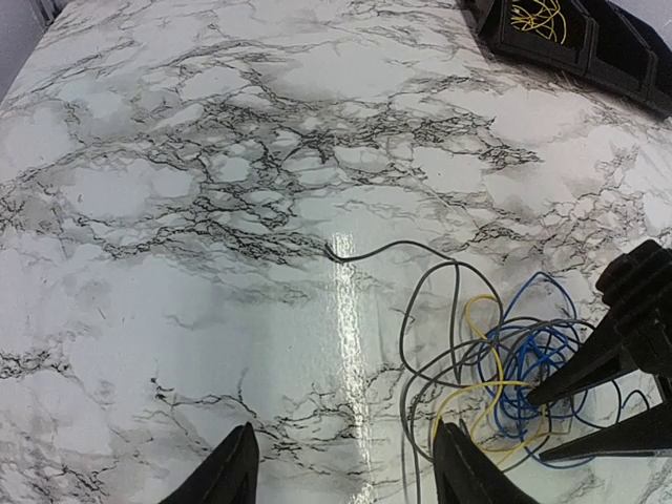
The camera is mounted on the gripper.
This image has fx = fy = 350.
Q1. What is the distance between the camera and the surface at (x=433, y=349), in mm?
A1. about 202 mm

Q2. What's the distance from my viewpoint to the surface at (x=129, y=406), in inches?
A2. about 6.6 in

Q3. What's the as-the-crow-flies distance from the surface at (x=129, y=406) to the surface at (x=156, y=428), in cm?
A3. about 2.1 cm

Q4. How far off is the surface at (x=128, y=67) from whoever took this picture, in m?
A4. about 0.261 m

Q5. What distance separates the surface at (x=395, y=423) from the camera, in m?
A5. about 0.184 m

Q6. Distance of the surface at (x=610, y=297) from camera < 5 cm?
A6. no

